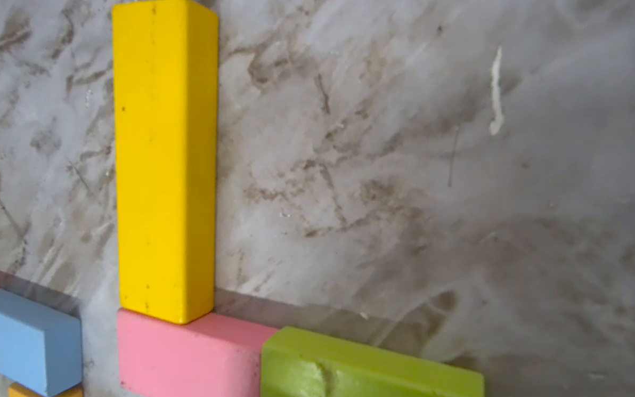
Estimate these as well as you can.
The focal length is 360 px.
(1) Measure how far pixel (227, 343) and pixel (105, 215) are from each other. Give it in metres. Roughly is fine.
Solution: 0.08
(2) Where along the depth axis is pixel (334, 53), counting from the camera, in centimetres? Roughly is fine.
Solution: 10
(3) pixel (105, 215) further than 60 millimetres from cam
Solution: yes
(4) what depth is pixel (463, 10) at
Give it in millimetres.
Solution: 89
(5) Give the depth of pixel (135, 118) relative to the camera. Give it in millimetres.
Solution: 117
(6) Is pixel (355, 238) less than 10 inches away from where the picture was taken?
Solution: yes
